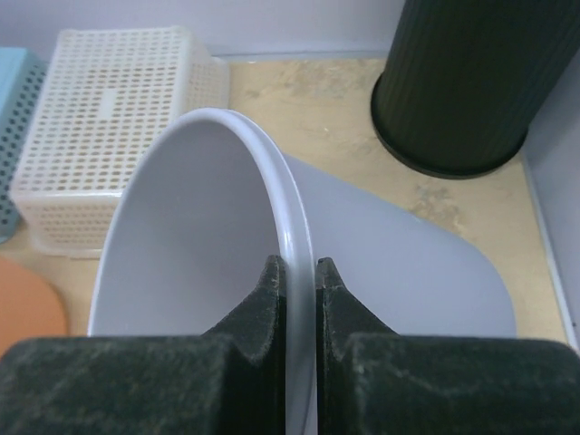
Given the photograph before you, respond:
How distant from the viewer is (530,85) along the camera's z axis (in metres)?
0.407

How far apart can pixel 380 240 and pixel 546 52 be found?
1.085 feet

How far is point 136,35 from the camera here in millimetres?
568

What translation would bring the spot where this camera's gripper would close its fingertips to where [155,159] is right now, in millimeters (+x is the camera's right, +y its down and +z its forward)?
(-91, -55, 108)

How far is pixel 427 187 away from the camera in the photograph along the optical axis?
555 millimetres

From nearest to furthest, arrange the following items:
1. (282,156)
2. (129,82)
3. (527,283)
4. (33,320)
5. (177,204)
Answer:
(282,156) → (177,204) → (33,320) → (527,283) → (129,82)

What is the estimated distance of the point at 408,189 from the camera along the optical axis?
555 mm

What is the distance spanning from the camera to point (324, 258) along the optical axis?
137 millimetres

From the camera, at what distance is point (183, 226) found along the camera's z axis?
29.2cm

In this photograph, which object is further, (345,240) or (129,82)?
(129,82)

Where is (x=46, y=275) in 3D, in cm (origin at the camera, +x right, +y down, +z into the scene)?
(-32.6, 7.7, 53.7)

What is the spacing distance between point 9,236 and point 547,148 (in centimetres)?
77.0

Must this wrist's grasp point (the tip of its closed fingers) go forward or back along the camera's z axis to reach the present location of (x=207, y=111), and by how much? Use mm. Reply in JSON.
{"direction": "forward", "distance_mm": 59}

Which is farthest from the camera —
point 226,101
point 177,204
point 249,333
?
point 226,101

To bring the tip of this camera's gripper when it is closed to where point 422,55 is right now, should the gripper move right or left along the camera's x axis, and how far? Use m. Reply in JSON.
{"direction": "right", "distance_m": 0.143}

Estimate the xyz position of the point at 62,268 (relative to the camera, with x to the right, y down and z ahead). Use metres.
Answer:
(-0.307, 0.069, 0.539)

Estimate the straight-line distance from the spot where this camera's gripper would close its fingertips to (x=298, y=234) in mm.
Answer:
15

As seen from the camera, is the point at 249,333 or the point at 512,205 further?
the point at 512,205

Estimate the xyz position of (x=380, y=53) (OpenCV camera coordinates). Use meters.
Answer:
(0.152, -0.277, 0.658)

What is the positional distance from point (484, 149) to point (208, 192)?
39.6 cm

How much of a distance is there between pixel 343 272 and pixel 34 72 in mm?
650

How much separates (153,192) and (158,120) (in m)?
0.259

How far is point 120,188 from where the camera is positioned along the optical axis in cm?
46.6

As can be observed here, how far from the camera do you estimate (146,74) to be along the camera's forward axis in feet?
1.759

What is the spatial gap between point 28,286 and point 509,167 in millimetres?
643

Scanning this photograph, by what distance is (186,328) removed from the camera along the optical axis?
0.301 metres

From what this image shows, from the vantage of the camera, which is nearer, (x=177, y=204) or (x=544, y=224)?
(x=177, y=204)
